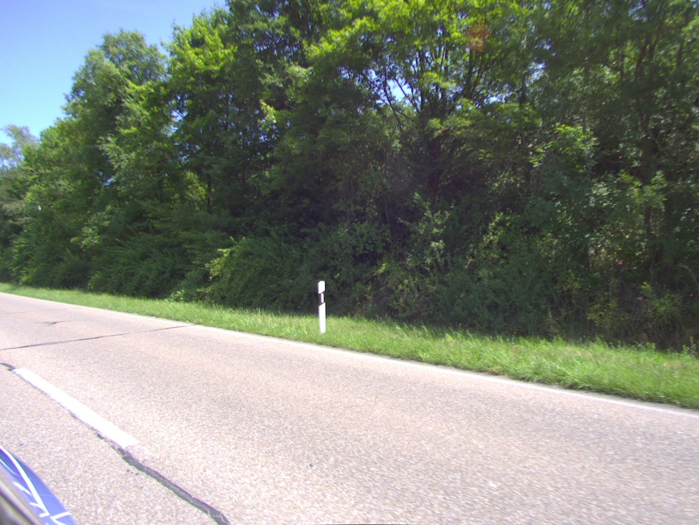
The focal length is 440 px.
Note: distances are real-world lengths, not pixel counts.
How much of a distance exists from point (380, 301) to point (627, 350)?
21.3 ft

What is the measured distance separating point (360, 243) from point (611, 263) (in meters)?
6.73

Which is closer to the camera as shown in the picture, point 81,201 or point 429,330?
point 429,330

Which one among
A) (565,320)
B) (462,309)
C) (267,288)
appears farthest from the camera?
(267,288)

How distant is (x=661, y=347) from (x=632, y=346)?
58cm

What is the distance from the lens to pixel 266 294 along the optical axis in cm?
1563

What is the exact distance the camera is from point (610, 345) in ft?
27.4

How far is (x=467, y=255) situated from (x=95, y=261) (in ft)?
92.4

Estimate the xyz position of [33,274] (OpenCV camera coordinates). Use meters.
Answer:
(-26.58, 0.93, 38.12)

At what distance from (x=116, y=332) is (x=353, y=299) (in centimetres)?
616

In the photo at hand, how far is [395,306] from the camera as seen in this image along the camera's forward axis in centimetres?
1218

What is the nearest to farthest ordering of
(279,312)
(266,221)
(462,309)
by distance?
(462,309) → (279,312) → (266,221)

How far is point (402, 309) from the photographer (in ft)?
39.8

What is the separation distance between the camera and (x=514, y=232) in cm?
1106

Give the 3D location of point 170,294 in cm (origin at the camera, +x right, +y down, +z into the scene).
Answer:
(-864, 148, 2152)

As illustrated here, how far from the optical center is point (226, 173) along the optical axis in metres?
18.7

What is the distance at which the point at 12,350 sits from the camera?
8414 mm

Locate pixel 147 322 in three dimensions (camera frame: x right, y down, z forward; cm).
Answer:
(-559, 161, 1236)

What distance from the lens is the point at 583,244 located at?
9900 millimetres

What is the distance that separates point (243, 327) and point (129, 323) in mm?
4232

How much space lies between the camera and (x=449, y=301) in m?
11.1

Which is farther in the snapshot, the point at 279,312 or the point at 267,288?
the point at 267,288

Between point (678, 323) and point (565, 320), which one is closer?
point (678, 323)
